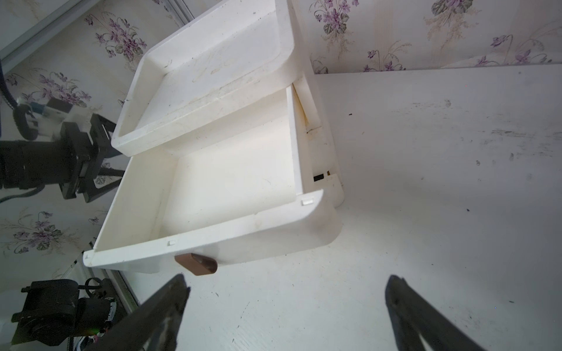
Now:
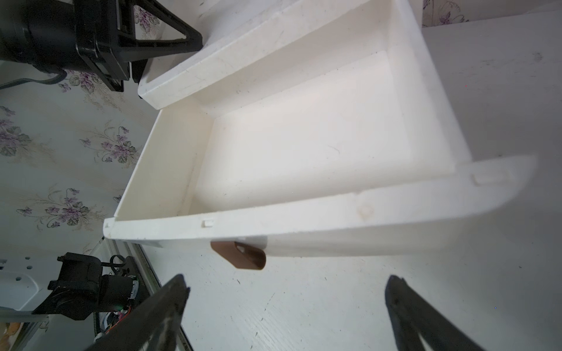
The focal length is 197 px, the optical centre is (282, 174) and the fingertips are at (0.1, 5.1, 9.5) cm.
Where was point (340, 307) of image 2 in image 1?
[304, 308]
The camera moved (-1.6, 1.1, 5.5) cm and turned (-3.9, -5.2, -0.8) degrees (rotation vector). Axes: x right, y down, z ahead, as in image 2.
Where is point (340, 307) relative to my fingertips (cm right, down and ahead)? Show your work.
In image 1: (304, 308)
Lens distortion: small
Without the rotation = (304, 308) rotated by (3.9, 5.2, 0.8) degrees = (319, 291)
Shift in x = 319 − 340 = -21 px
Pixels from centre = 319 − 282 = 37 px
Depth = (focal length × move right − pixels from centre × move ahead) / shift = (197 × (-1.6) − 37 × 5.5) / (-21) = (-315.2 − 203.5) / (-21) = -518.7 / (-21) = 24.7 cm
Right of the camera ≈ 7.2 cm
Down from the camera ≈ 15.6 cm
From the fingertips = (right, down, depth) − fingertips = (7.2, 15.6, 24.7) − (0.1, 5.1, 9.5) = (7.1, 10.5, 15.2) cm
Between the fingers? no
